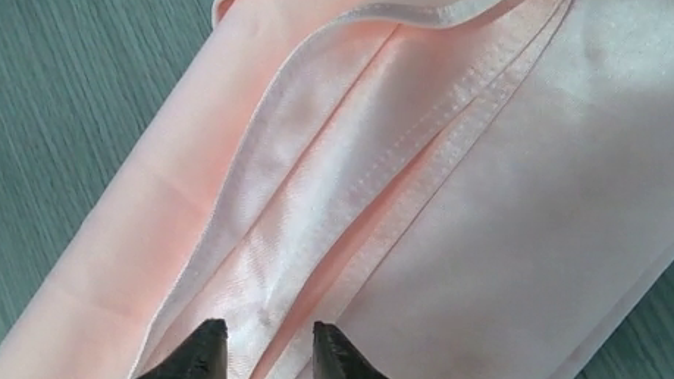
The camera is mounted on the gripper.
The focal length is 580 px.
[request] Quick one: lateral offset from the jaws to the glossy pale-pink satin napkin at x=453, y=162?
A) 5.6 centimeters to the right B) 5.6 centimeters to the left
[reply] A) 5.6 centimeters to the right
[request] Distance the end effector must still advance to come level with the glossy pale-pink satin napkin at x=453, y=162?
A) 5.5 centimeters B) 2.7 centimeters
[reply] A) 5.5 centimeters
